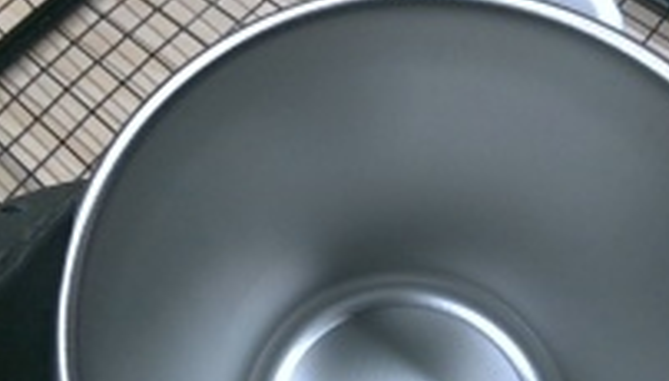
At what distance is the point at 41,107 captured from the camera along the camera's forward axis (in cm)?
23.0

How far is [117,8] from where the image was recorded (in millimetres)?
241

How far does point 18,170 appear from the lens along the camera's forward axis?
8.74 inches

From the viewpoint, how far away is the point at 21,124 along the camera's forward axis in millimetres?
229

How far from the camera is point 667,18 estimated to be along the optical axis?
8.35 inches

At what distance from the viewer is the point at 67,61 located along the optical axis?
23.6 centimetres

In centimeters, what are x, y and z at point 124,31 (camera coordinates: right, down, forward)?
(-6.9, -5.2, 23.6)

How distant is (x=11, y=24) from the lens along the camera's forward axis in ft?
0.808

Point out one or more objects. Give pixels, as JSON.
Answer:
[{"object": "steel cup", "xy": [448, 316]}]

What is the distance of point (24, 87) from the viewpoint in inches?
9.18

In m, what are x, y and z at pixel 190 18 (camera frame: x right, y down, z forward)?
(-0.047, -0.057, 0.236)
